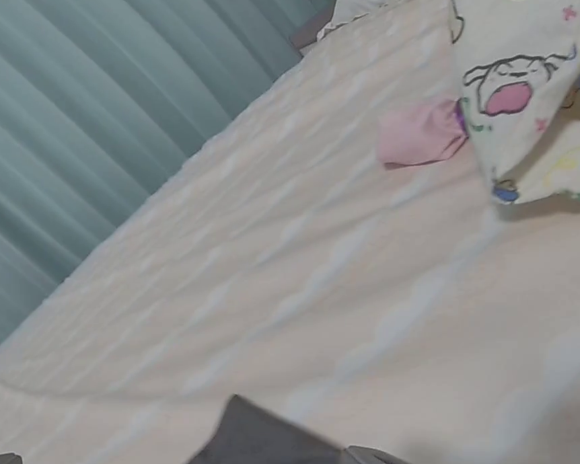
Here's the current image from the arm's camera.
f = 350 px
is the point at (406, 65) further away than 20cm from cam yes
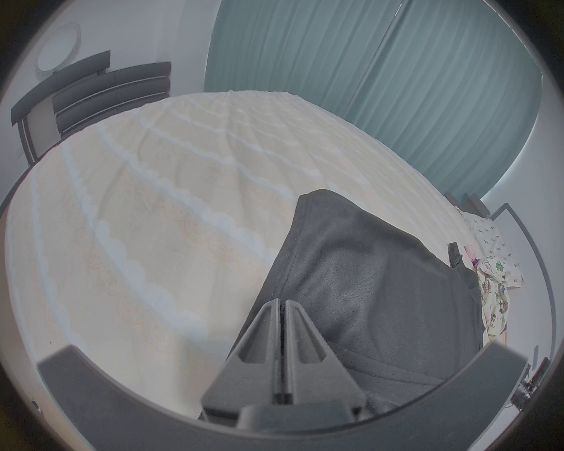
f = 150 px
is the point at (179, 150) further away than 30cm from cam no
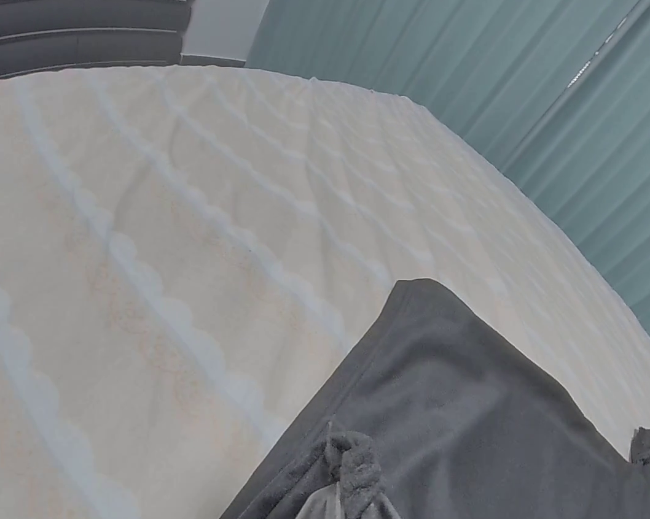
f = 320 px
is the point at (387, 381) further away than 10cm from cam yes
